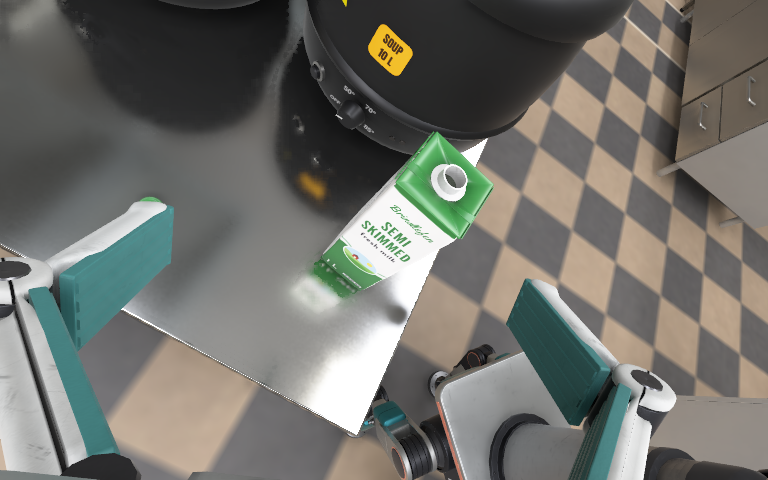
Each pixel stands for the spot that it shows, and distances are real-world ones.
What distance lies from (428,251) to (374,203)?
6.2 cm

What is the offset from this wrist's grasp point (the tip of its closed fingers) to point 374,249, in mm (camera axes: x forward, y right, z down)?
(231, 3, -3)

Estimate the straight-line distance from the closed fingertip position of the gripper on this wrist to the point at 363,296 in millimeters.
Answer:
342

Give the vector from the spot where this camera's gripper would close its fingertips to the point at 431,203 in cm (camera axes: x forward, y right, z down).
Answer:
(14.3, 4.9, -4.0)

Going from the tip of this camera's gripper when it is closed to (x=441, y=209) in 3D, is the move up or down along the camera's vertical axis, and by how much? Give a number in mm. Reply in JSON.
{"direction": "up", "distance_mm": 36}

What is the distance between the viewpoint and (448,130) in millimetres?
493

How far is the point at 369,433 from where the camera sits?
4.242 feet

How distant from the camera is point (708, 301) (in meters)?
2.19

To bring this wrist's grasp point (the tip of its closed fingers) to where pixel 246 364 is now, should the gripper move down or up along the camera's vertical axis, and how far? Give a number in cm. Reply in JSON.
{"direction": "down", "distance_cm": 11.9}

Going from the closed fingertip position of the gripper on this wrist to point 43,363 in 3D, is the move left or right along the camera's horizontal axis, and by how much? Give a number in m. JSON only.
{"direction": "left", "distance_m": 0.052}

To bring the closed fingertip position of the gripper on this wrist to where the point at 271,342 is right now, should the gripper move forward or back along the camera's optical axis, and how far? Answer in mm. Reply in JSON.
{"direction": "forward", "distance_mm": 278}

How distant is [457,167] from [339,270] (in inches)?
8.86

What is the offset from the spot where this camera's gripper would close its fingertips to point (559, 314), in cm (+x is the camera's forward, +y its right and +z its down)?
(-2.0, 7.7, 1.5)

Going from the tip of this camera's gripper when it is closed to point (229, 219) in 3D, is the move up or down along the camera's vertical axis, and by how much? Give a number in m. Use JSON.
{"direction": "up", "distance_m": 0.036}

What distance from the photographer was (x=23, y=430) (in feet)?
0.23

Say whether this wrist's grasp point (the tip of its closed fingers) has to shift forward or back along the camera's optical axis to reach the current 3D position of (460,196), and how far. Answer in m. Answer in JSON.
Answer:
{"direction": "forward", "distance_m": 0.155}

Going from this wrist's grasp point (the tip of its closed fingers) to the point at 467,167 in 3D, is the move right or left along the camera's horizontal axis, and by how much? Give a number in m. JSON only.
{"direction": "right", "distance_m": 0.081}

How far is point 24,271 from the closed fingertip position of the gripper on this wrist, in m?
0.10

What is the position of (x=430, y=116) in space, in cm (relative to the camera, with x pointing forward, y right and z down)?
(47.1, 5.3, -14.2)

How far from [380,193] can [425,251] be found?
0.208 ft
